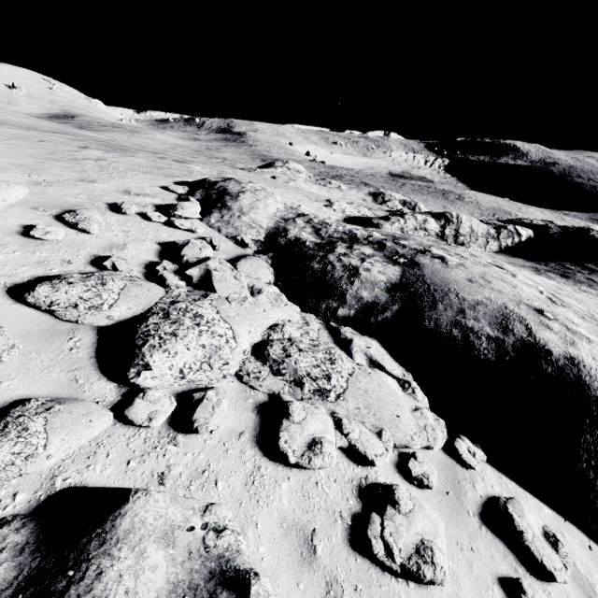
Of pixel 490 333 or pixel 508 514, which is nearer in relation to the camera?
pixel 508 514

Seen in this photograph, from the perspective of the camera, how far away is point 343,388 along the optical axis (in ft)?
16.1

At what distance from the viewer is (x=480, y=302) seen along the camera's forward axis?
6.83 meters

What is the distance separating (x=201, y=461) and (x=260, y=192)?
9532 millimetres

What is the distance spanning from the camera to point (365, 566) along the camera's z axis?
10.5ft

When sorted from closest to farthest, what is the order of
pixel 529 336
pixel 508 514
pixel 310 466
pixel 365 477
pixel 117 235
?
pixel 310 466, pixel 365 477, pixel 508 514, pixel 529 336, pixel 117 235

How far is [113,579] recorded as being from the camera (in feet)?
6.55

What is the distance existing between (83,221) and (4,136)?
7827 mm

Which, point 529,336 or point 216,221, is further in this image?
point 216,221

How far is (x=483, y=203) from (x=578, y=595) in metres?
51.4

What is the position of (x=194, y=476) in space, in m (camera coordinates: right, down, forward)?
(-1.13, 1.93, 3.24)

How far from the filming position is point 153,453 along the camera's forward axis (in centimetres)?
327

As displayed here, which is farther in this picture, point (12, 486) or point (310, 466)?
point (310, 466)

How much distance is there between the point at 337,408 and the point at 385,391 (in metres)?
1.11

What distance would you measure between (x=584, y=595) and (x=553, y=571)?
676 mm

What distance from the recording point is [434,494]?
440cm

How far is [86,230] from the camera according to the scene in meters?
6.22

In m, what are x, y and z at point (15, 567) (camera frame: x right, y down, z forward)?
(-1.95, 1.85, 2.06)

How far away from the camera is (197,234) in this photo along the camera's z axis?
8.37m

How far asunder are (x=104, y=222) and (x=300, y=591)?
7426 mm

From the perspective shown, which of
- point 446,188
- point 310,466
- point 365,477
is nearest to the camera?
point 310,466

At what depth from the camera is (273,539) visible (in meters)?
3.05

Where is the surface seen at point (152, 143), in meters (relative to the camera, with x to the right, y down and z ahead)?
(-26.33, -28.02, 53.84)
